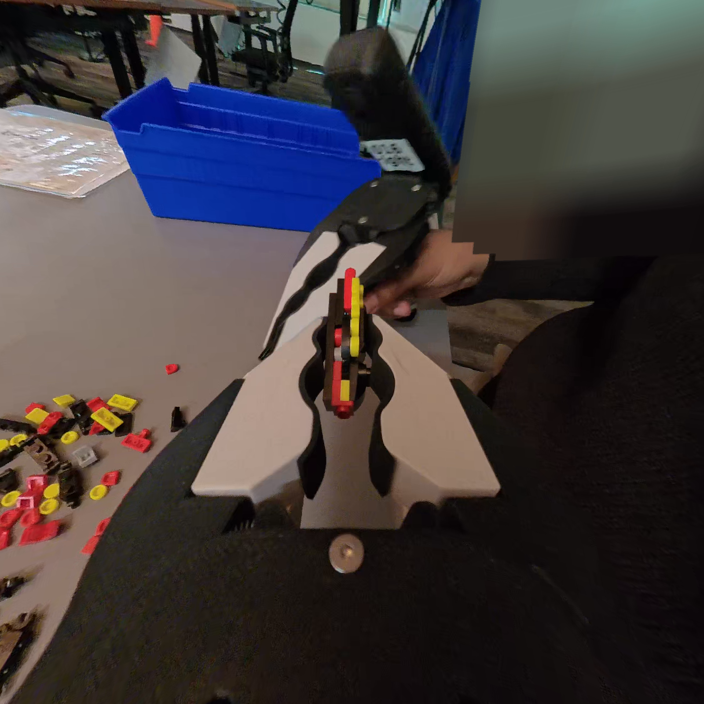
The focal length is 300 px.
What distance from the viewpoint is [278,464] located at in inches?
2.70

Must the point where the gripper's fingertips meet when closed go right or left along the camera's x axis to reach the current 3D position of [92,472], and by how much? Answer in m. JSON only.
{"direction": "left", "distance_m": 0.160}

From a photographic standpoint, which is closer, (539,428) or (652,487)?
(652,487)

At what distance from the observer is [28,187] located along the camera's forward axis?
0.361 m

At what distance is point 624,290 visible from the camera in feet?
0.870

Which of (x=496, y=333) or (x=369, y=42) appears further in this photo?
(x=496, y=333)

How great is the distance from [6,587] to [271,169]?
380mm

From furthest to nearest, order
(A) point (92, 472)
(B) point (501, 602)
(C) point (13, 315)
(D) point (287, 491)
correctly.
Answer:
1. (C) point (13, 315)
2. (A) point (92, 472)
3. (D) point (287, 491)
4. (B) point (501, 602)

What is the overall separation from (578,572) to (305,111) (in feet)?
1.922

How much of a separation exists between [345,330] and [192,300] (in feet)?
0.773

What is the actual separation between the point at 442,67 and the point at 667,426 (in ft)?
6.082

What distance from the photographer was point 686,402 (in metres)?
0.156

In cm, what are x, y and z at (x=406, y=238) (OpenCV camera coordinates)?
(3.5, -7.3, 19.0)

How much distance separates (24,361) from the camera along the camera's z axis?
22.1cm

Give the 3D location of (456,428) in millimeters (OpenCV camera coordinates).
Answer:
(28, 20, 79)

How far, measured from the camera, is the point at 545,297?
0.990 feet

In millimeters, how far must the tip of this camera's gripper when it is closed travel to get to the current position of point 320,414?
108

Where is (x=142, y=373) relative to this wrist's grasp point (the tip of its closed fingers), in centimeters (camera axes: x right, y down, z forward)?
(-16.4, 3.1, 7.9)

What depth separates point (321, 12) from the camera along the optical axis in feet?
13.955

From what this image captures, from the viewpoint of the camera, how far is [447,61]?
137.8cm

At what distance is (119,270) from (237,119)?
318 mm

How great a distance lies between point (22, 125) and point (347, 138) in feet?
1.673

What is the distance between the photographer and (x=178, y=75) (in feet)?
7.644

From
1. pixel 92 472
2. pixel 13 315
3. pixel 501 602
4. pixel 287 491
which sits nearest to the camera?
pixel 501 602

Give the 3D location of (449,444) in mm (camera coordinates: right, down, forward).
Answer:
(25, 23, 74)

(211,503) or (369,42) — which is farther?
(369,42)

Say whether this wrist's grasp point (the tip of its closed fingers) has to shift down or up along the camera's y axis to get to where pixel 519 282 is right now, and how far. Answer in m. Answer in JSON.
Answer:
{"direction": "up", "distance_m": 0.051}
